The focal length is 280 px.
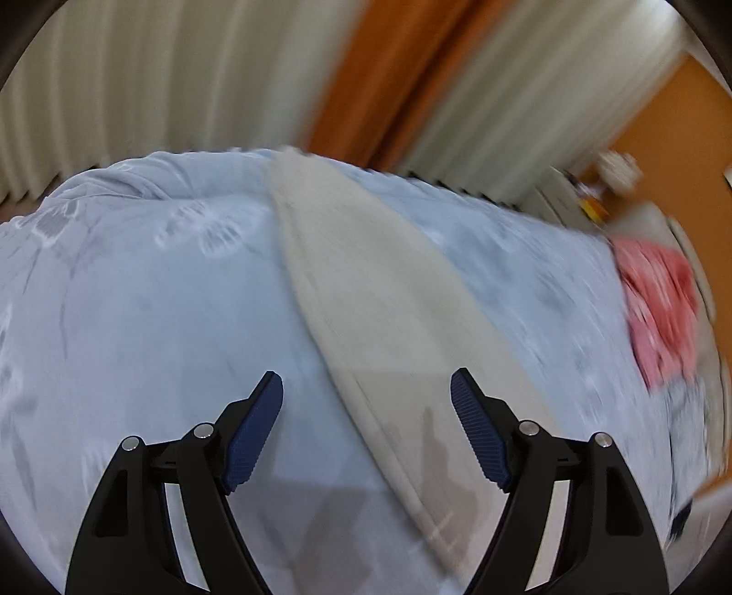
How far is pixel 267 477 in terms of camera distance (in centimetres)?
10.0

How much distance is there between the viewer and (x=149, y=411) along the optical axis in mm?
91

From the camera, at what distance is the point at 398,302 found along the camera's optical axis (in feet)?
0.566

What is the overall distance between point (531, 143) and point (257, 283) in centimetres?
137.7

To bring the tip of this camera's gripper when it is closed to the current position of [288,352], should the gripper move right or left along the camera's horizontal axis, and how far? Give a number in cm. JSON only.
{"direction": "left", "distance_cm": 3.7}

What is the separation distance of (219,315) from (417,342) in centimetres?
11.2

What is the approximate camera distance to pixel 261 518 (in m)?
0.088

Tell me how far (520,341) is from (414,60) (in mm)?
716

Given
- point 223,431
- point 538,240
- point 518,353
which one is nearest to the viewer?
point 223,431

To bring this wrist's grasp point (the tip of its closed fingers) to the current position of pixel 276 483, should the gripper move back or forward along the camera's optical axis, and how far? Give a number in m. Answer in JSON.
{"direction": "back", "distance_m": 0.030}

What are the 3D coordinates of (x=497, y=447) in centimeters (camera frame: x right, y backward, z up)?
(4.0, -6.9, -4.5)

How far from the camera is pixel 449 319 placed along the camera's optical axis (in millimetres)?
181

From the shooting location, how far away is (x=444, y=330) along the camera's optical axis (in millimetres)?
176

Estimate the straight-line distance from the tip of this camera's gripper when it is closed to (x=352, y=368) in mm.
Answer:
12

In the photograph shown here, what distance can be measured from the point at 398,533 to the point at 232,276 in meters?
0.164

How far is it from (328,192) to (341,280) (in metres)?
0.075

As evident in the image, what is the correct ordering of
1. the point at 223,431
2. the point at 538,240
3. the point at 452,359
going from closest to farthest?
the point at 223,431 → the point at 452,359 → the point at 538,240

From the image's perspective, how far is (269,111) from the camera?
1.939 feet

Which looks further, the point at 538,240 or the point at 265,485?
the point at 538,240

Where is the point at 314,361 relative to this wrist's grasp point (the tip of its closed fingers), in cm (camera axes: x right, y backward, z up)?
(-2.5, -0.8, 0.3)

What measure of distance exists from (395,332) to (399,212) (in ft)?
0.387

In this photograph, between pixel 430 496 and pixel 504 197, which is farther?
pixel 504 197

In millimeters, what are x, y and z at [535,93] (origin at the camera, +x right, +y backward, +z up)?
(662, -716, 787)

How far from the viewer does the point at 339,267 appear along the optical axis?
169 mm

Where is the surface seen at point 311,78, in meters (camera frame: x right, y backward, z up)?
(-0.135, -0.546, 0.556)

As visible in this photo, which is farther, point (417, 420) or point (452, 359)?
point (452, 359)

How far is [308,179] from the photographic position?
19.6 centimetres
